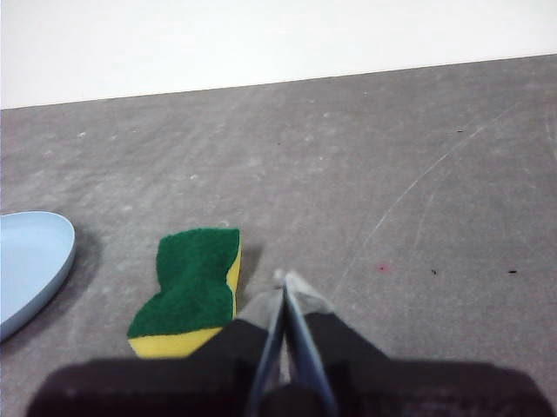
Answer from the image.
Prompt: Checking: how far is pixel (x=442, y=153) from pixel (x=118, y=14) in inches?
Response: roughly 25.9 inches

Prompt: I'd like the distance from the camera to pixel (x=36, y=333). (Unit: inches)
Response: roughly 11.8 inches

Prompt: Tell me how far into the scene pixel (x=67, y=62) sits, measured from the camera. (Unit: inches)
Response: roughly 32.3 inches

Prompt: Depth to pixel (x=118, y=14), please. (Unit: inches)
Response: roughly 29.4 inches

